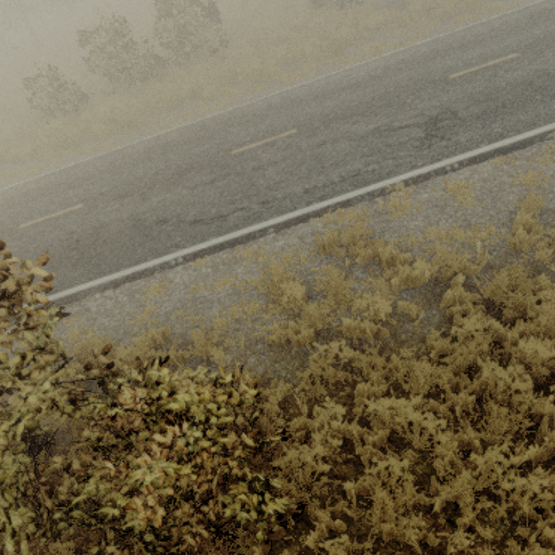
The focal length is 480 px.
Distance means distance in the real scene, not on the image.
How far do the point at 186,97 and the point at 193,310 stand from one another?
11841 mm

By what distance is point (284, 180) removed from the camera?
11.2 metres

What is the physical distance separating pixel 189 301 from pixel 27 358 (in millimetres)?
4187

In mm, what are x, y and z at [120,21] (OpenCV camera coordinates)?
(-6155, -9648, 19349)

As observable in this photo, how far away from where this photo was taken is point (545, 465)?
18.2ft

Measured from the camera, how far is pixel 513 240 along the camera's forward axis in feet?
27.1

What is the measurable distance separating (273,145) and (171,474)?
34.0ft

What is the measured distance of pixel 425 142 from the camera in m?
11.4

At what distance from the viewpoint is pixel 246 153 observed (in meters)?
12.7

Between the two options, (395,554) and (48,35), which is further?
(48,35)

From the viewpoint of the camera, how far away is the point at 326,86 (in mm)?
15450

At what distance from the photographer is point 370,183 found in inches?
415

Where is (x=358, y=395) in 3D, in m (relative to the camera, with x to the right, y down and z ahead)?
(1.08, 1.65, 6.60)

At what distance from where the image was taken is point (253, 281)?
876 centimetres

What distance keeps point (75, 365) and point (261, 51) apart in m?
15.1

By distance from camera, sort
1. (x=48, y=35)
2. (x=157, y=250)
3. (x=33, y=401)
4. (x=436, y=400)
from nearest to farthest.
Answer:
(x=33, y=401) < (x=436, y=400) < (x=157, y=250) < (x=48, y=35)

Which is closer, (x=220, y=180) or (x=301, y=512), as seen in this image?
(x=301, y=512)

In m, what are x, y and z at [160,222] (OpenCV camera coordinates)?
(-2.67, -1.20, 10.83)

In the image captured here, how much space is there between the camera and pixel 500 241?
8.58 meters

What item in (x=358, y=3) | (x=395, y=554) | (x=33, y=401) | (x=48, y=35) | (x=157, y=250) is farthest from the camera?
(x=48, y=35)

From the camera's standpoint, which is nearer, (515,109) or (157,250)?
(157,250)

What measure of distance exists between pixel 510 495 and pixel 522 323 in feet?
7.87

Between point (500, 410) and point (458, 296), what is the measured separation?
225 cm
